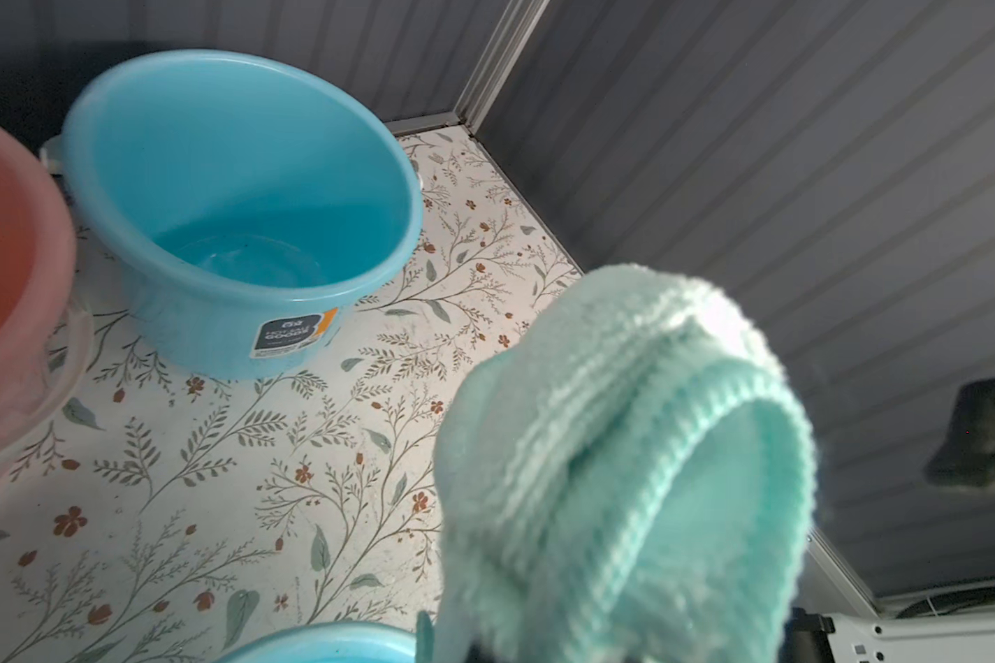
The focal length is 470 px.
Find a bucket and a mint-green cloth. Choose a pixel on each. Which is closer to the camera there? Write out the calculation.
Bucket: pixel (242, 184), depth ≈ 42.6 cm
Mint-green cloth: pixel (581, 501), depth ≈ 7.1 cm
Depths: 7.1 < 42.6
Closer: mint-green cloth
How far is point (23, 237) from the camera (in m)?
0.242
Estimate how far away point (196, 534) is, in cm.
34.6
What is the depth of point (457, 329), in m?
0.573
